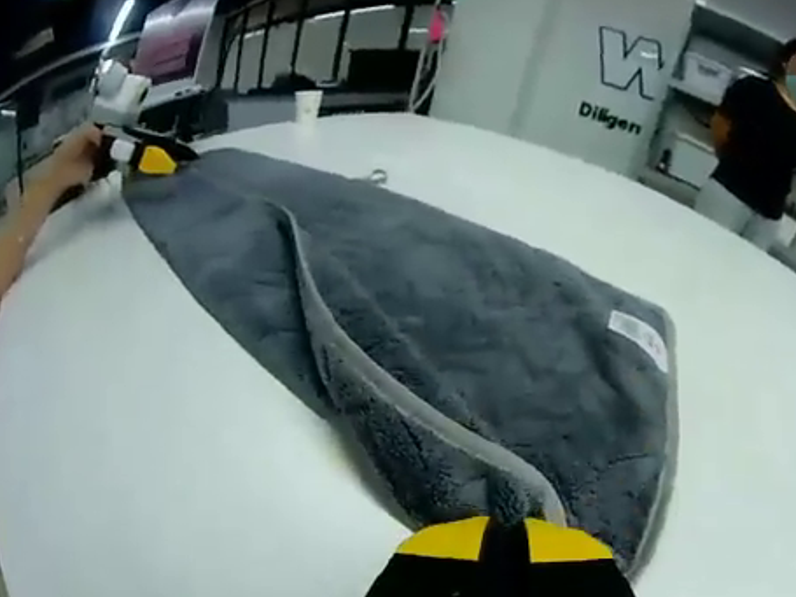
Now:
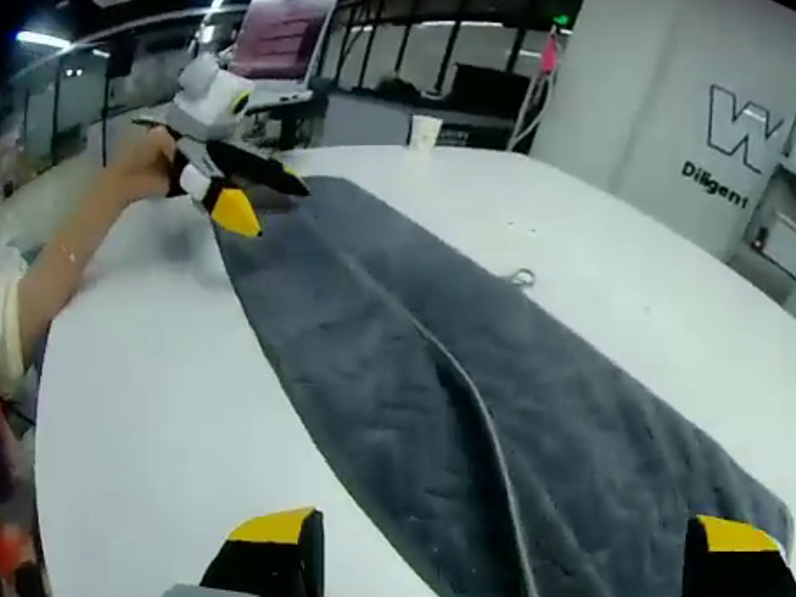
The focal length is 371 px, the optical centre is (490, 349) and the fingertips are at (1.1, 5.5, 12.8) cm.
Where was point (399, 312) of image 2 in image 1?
[255, 199]
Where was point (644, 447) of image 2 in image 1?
[469, 254]
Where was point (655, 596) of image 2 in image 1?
[468, 351]
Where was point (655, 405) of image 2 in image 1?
[489, 234]
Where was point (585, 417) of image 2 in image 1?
[409, 240]
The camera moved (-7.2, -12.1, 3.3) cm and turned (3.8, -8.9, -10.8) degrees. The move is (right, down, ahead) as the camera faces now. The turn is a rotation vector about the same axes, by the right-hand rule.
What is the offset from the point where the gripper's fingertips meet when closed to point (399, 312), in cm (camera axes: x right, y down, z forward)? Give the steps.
In image 1: (255, 199)
Lens distortion: too large to triangulate
Depth ≈ 28.8 cm
Right of the camera ≈ -7.2 cm
Down from the camera ≈ -3.0 cm
From the fingertips = (right, down, depth) - fingertips = (-7.2, -3.0, 28.8) - (1.1, 5.5, 12.8) = (-8.3, -8.5, 16.0) cm
Is that point where the fingertips would close? no
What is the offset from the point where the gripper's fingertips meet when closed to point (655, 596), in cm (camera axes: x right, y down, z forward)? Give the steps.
In image 1: (468, 351)
Lens distortion: too large to triangulate
Depth ≈ 15.7 cm
Right of the camera ≈ 9.1 cm
Down from the camera ≈ 13.6 cm
From the fingertips = (right, down, depth) - fingertips = (9.1, 13.6, 15.7) - (1.1, 5.5, 12.8) = (8.0, 8.1, 2.9) cm
Is that point where the fingertips would close? no
